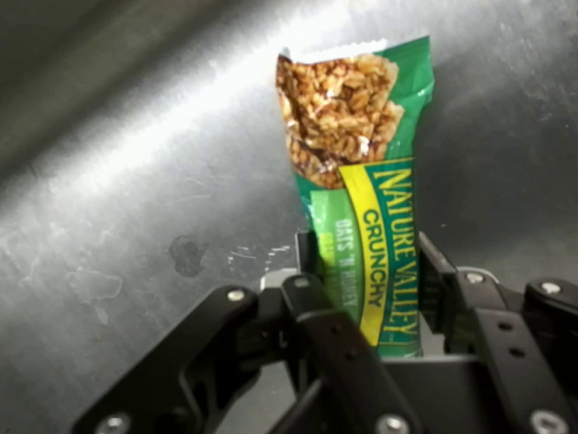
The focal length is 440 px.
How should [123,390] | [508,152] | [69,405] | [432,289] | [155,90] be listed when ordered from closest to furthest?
[123,390], [432,289], [508,152], [155,90], [69,405]

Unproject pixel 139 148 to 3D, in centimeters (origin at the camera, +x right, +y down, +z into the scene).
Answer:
(-7.7, -3.5, 22.5)

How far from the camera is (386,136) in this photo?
13.7 cm

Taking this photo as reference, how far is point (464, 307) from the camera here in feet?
0.364

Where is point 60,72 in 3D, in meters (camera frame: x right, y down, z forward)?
(-0.107, -0.067, 0.203)

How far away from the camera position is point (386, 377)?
0.265 feet

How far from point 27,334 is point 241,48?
213mm

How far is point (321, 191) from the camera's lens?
144 millimetres

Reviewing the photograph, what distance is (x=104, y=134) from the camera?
22.5 cm

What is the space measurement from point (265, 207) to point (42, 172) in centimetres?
12.7

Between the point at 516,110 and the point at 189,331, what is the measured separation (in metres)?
0.155

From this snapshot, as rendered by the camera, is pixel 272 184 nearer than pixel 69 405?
Yes

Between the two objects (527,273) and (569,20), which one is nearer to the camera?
(569,20)

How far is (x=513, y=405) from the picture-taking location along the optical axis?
0.242 ft

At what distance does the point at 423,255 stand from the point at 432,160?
0.202 feet

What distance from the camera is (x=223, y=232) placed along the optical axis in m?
0.230

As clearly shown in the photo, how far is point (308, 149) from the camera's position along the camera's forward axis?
0.141 metres

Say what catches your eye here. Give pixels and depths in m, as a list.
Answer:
- chocolate bar (350, 120): 0.137 m
